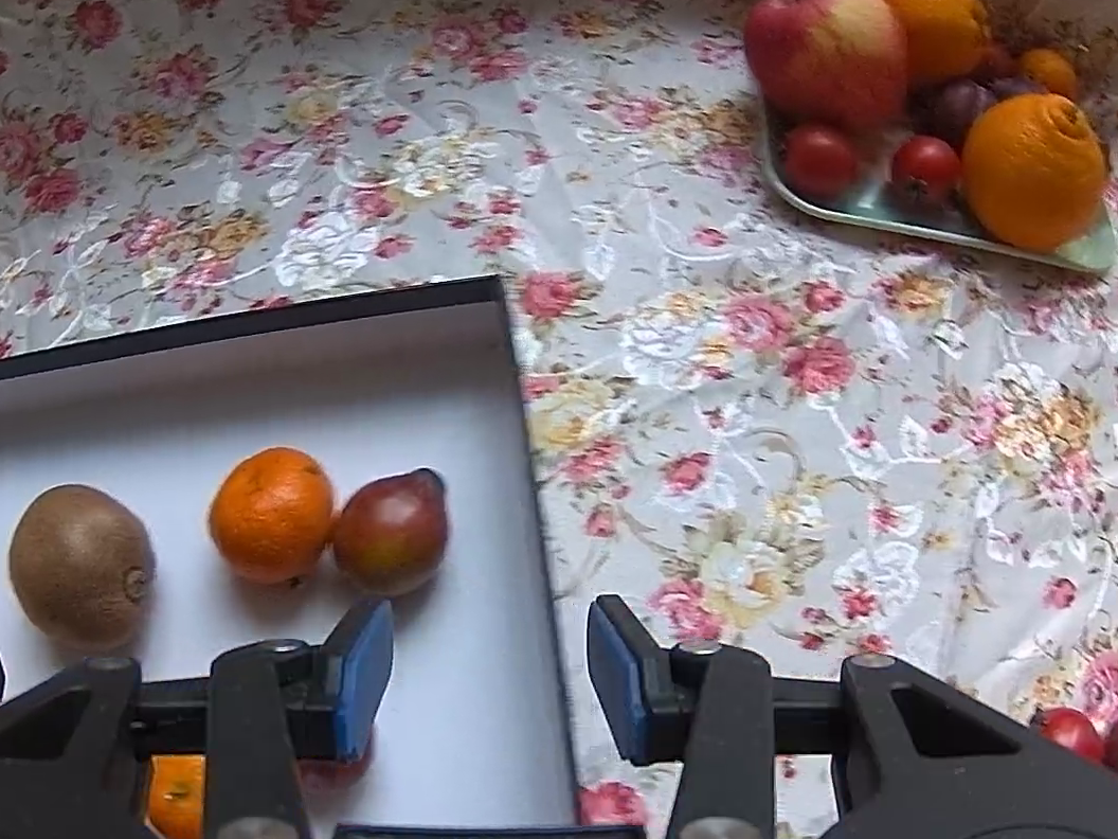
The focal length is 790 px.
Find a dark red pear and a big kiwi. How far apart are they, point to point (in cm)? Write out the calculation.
Dark red pear: pixel (391, 532), depth ≈ 23.0 cm
Big kiwi: pixel (82, 561), depth ≈ 21.9 cm
Difference across the image ≈ 9.8 cm
Depth difference = 23.0 - 21.9 = 1.1 cm
Straight-line distance = √(difference across the image² + depth difference²) = √(9.8² + 1.1²) = 9.9 cm
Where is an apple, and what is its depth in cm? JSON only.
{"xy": [825, 48], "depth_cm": 27.2}
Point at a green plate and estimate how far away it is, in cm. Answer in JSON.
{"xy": [865, 214], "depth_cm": 30.5}
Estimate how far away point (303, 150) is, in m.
0.355
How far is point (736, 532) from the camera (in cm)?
25.3
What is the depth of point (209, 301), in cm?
31.4
